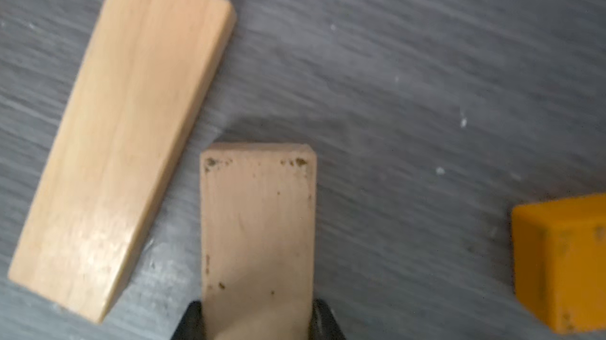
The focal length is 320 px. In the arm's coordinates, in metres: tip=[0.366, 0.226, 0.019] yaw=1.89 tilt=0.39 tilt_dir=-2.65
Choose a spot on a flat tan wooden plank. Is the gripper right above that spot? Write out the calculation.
Flat tan wooden plank: at (257, 242)
Going straight down, the gripper lands at: (264, 315)
Offset right in the picture ≈ -0.002 m
Offset up in the picture ≈ 0.026 m
Picture right, in the arm's axes = (cos(yaw), sin(yaw)) = (cos(1.89), sin(1.89)) = (-0.314, 0.949)
Picture up, in the arm's axes = (-sin(yaw), cos(yaw)) = (-0.949, -0.314)
Move = offset right · picture right + offset up · picture up = -0.002 · (-0.314, 0.949) + 0.026 · (-0.949, -0.314) = (-0.024, -0.010) m
Target = tip + move = (0.366, 0.226) + (-0.024, -0.010) = (0.342, 0.216) m
Distance to move = √((-0.024)² + (-0.010)²) = 0.026 m
Lined up (within 0.02 m)? 0.026 ≥ 0.02, so no
